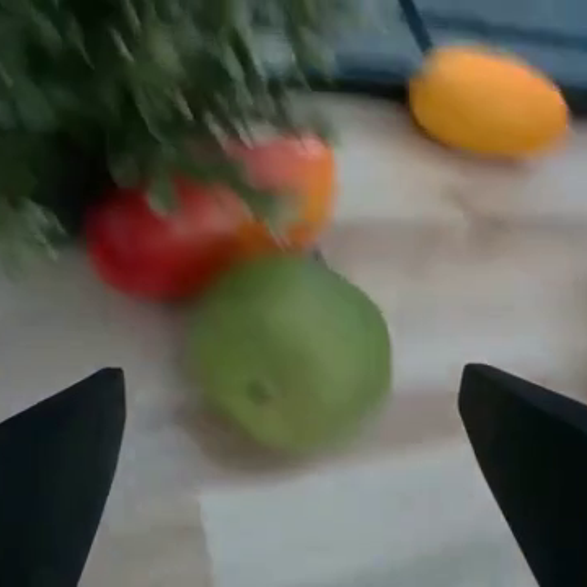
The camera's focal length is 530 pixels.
Before I do anything, I need to know how wide the green apple located at (289,348) is. Measure in mm.
74 millimeters wide.
how far the green apple located at (289,348) from the yellow-orange fruit located at (488,105)
Measure in mm.
Roughly 231 millimeters in a straight line.
Give me a length estimate for the yellow-orange fruit. Measure in mm.
I'd put the yellow-orange fruit at 109 millimeters.
